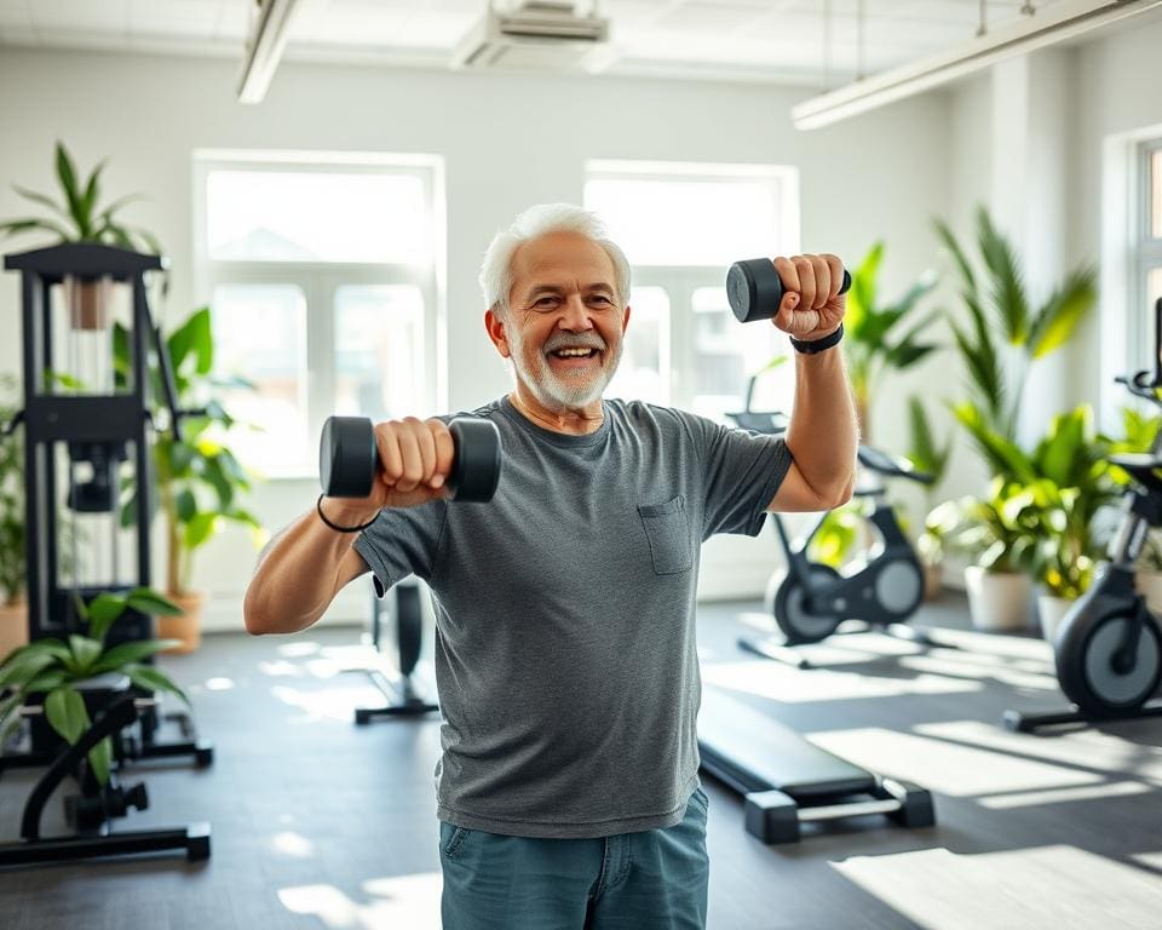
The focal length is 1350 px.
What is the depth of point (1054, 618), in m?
6.414
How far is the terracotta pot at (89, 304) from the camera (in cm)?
448.8
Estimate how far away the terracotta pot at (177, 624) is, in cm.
662.9
